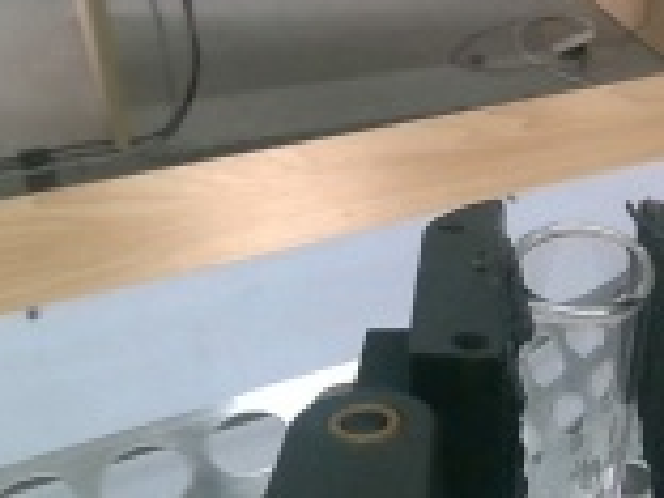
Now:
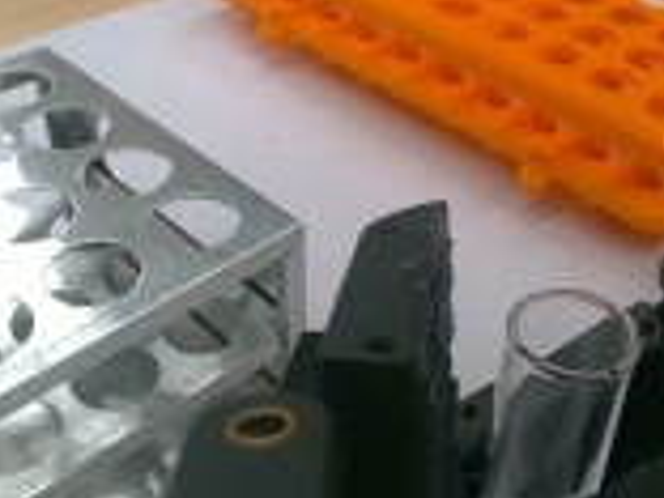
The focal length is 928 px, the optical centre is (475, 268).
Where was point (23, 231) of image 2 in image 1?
out of view
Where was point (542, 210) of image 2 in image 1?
out of view
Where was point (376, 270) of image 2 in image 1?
on the gripper
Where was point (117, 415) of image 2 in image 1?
out of view
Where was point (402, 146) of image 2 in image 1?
out of view
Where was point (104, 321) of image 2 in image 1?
out of view
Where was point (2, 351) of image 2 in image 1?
out of view
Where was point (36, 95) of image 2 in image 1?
out of view
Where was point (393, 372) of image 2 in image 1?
on the gripper
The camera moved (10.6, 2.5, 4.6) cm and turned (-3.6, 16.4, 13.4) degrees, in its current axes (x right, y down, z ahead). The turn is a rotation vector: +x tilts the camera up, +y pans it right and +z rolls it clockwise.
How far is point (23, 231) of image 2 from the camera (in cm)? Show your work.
Match in image 1: out of view, so can't triangulate
Depth ≈ 18.7 cm
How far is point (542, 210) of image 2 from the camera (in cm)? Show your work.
Match in image 1: out of view, so can't triangulate
Depth ≈ 33.0 cm
